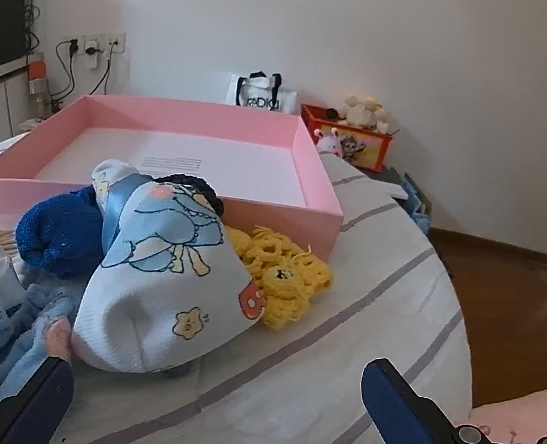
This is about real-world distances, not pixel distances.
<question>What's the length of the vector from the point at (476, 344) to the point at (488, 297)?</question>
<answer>44.4 centimetres</answer>
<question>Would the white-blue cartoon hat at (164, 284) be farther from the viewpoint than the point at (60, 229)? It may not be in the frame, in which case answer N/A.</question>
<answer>nope</answer>
